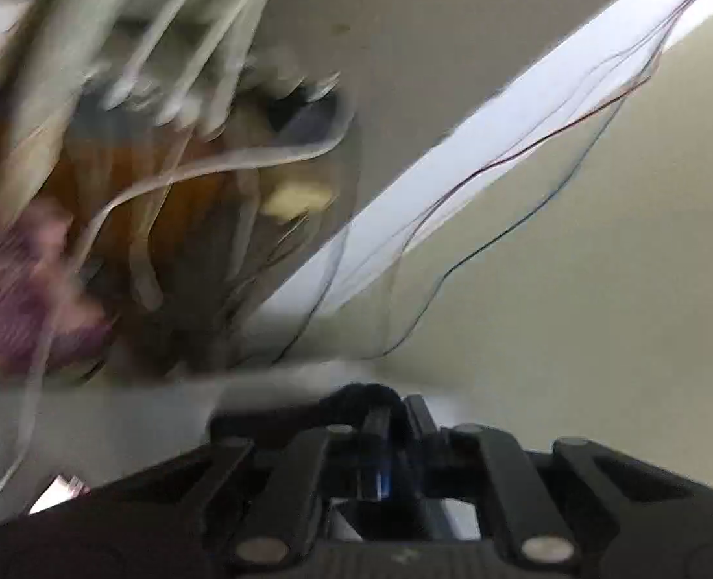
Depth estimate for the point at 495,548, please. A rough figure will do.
From where the picture was taken, the point at 495,548 is about 6 centimetres away.
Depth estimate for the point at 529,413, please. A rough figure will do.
From where the picture was taken, the point at 529,413 is about 41 centimetres away.
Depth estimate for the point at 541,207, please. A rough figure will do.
From where the picture was taken, the point at 541,207 is about 39 centimetres away.
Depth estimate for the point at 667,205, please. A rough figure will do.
From where the picture was taken, the point at 667,205 is about 33 centimetres away.
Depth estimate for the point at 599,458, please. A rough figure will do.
From where the picture was taken, the point at 599,458 is about 8 centimetres away.
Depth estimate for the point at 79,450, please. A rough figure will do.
From where the picture was taken, the point at 79,450 is about 23 centimetres away.
